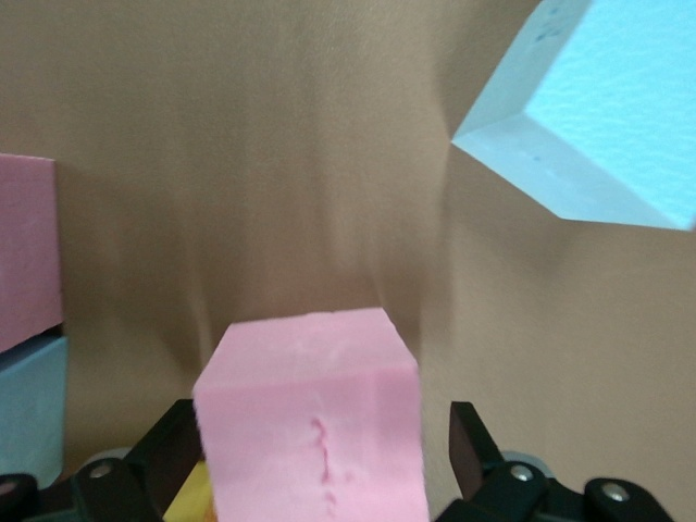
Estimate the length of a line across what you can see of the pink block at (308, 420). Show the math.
Real span: about 6.1 cm
Endpoints: (200, 428), (419, 413)
Span in the image = sqrt((419 - 200)^2 + (428 - 413)^2) = 220 px
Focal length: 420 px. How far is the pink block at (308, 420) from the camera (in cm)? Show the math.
Distance from the camera = focal length * real span / span in the image = 420 * 6.1 / 220 = 11.6 cm
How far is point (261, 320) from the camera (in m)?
0.171
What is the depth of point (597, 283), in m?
0.182
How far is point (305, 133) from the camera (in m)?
0.161
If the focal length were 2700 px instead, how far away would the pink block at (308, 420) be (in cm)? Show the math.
Distance from the camera = focal length * real span / span in the image = 2700 * 6.1 / 220 = 74.9 cm
